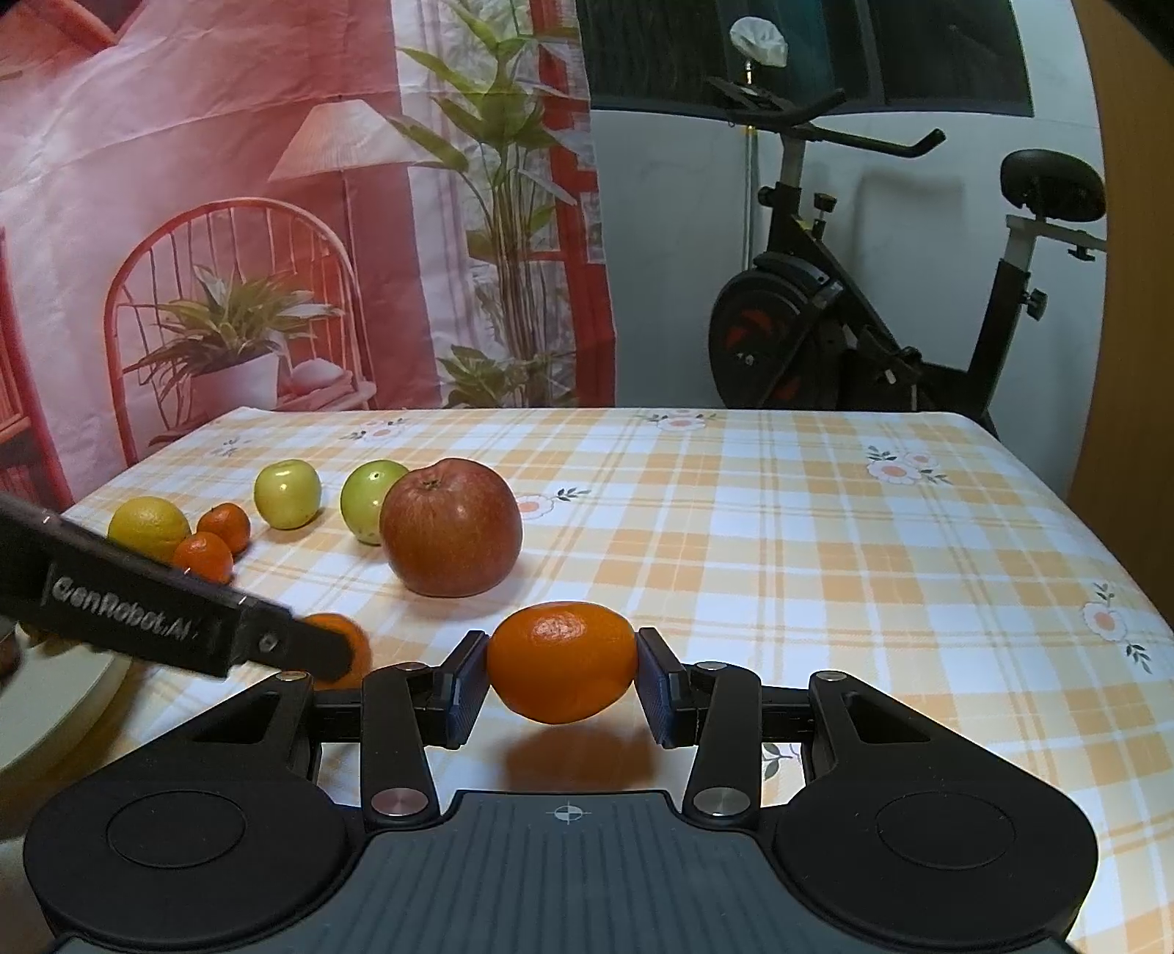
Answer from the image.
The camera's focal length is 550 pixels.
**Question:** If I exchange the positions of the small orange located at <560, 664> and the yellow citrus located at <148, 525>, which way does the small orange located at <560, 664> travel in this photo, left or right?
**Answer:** left

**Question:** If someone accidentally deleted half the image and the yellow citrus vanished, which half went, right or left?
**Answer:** left

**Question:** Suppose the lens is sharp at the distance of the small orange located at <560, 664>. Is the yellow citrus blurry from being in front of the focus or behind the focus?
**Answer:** behind the focus

